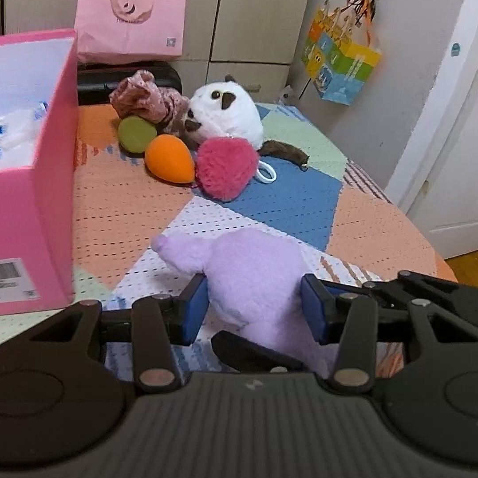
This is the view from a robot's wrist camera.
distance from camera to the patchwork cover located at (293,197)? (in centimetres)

The camera is 32 centimetres from the patchwork cover located at (293,197).

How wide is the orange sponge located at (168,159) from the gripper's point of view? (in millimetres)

45 millimetres wide.

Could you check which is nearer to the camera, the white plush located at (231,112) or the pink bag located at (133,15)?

The white plush is nearer.

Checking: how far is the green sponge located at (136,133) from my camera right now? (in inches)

Somewhere near 12 inches.

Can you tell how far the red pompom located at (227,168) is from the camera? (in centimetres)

Roughly 28 centimetres.

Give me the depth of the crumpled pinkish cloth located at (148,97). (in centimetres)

It's roughly 28 centimetres from the lens.

